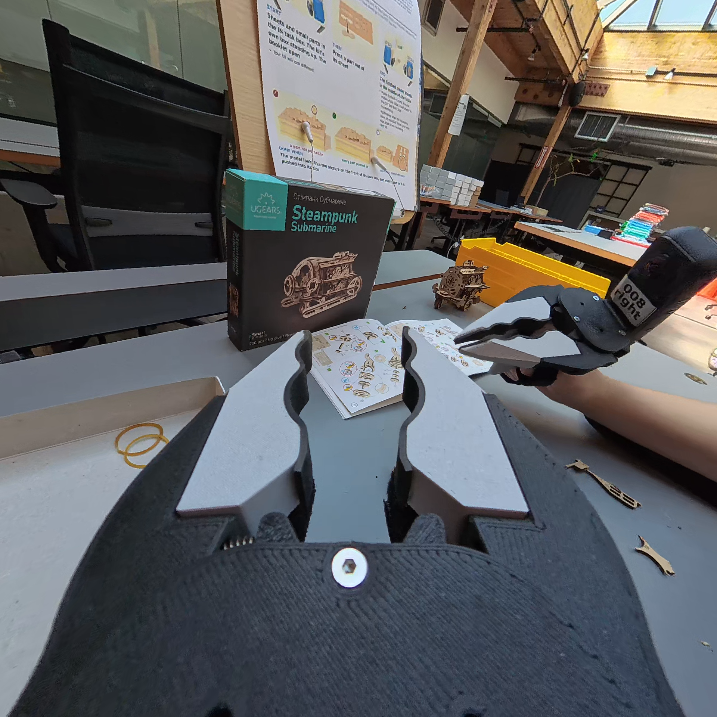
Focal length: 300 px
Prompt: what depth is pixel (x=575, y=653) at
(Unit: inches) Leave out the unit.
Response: 1.6

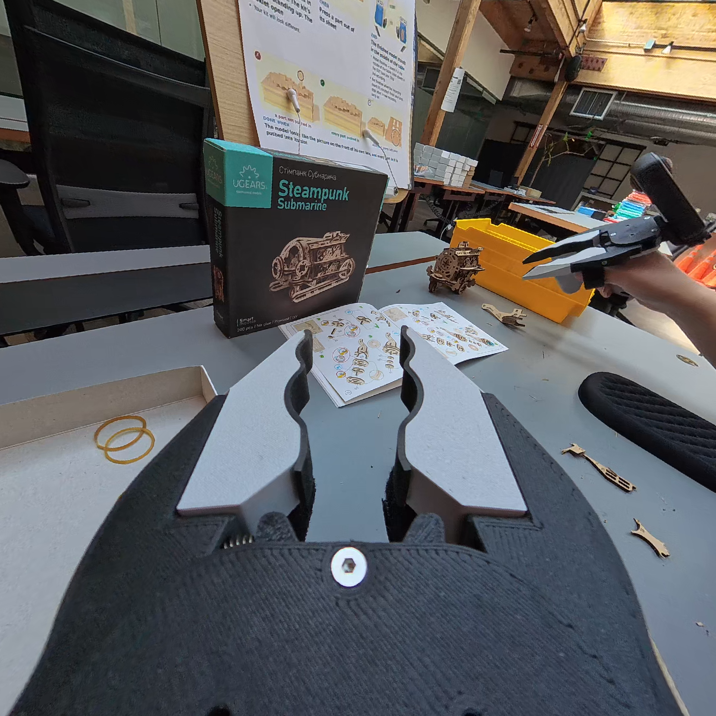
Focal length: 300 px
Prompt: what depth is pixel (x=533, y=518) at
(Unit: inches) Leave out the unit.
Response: 2.4

